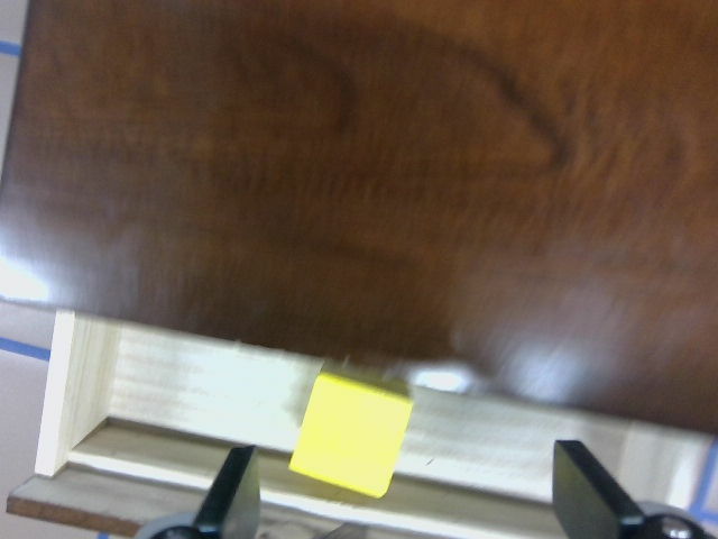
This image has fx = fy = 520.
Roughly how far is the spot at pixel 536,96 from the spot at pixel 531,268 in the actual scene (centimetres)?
7.0

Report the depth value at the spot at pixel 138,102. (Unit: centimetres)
21.5

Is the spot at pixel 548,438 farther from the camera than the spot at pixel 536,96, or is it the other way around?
spot at pixel 548,438

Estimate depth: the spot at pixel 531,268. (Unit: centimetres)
21.3

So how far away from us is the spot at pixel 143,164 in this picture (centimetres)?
21.6

